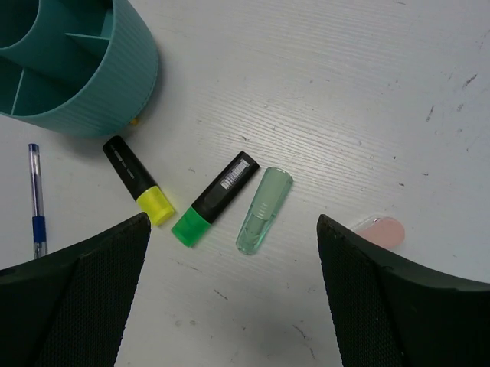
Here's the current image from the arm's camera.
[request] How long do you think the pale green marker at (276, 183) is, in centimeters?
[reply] My estimate is 8.6 centimeters.
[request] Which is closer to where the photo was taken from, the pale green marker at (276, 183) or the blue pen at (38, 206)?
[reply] The pale green marker is closer to the camera.
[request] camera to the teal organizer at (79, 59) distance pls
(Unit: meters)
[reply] I'd say 0.257 meters.
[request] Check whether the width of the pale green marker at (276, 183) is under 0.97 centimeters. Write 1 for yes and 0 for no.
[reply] 0
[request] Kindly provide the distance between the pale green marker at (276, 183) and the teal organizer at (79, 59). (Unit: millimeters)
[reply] Estimated: 204 millimeters.
